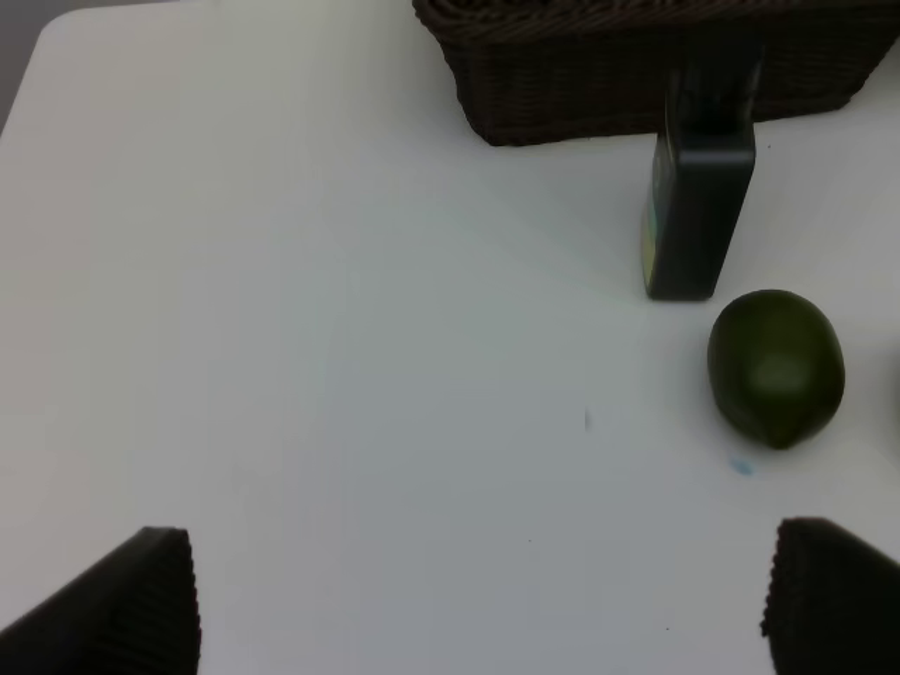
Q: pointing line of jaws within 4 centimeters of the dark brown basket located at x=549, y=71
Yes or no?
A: no
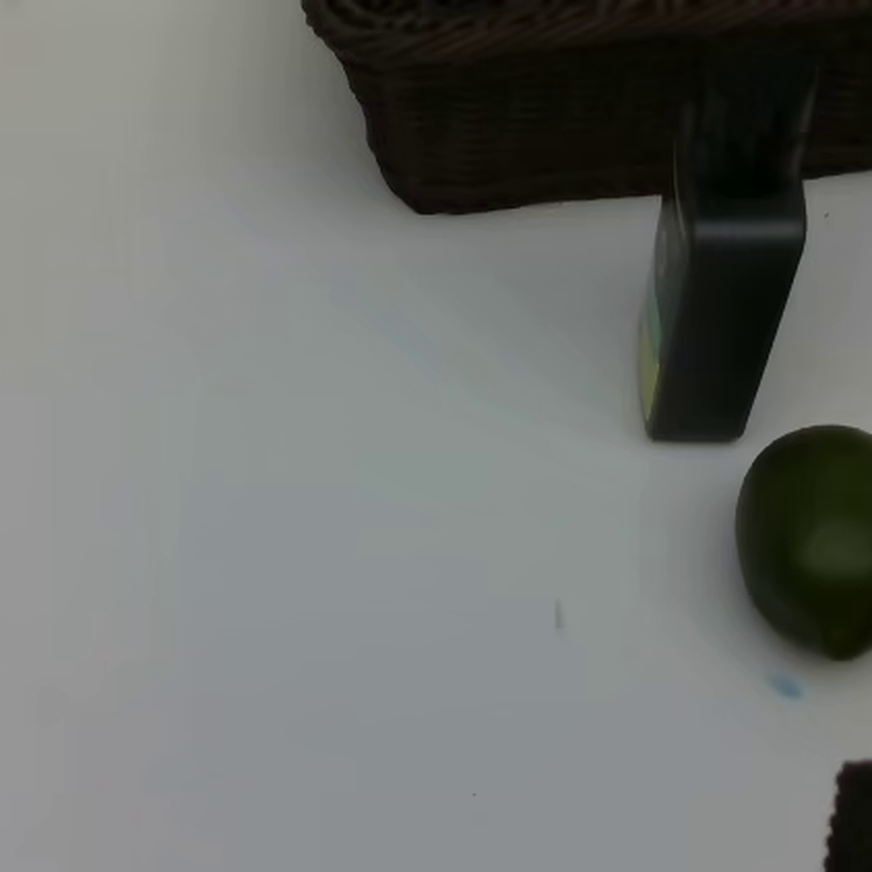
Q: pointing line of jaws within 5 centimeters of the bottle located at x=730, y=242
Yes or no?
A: no
